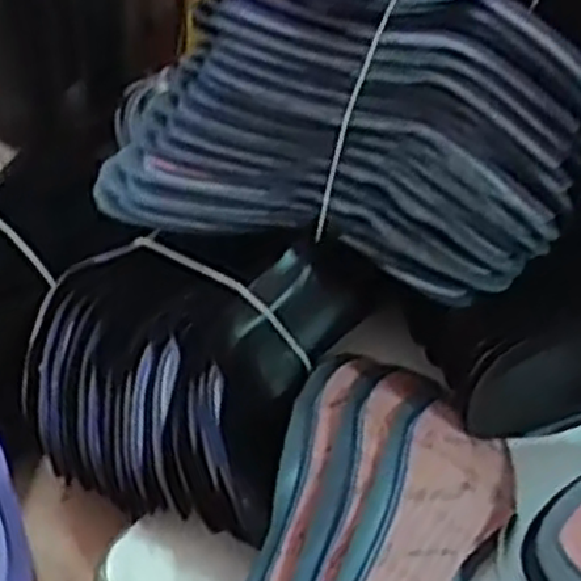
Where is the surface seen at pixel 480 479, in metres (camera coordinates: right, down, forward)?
(0.121, 0.122, 0.657)

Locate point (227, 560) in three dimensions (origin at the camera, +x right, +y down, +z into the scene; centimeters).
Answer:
(-4.0, 17.3, 63.1)

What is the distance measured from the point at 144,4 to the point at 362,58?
0.26 m

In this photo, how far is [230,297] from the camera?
26.25 inches

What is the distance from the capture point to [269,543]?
618mm

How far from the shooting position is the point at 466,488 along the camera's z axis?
2.114 ft

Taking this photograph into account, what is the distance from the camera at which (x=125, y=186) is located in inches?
26.41

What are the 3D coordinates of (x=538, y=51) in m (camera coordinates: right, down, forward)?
(0.135, -0.130, 0.608)

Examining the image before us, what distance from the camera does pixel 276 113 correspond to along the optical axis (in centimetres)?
64.9

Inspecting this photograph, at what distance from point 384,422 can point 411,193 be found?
145mm

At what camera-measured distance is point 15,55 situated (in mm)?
760

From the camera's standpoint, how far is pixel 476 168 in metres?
0.62

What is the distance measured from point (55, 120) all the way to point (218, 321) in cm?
24.0

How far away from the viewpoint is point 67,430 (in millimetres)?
641

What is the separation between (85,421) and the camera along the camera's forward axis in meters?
0.64
